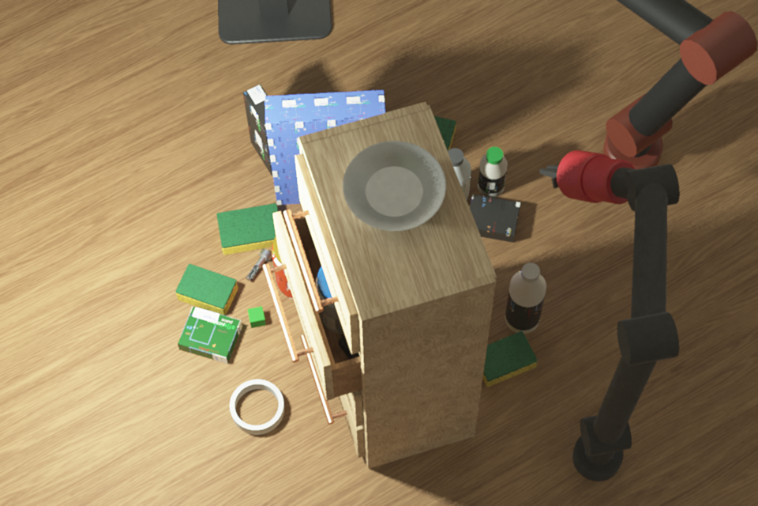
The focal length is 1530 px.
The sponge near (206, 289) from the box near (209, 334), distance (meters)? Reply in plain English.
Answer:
Close to 0.08 meters.
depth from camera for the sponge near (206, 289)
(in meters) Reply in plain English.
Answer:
2.69 meters, roughly.
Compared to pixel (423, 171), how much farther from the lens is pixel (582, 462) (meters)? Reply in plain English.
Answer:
Pixel (582, 462) is farther by 0.42 meters.
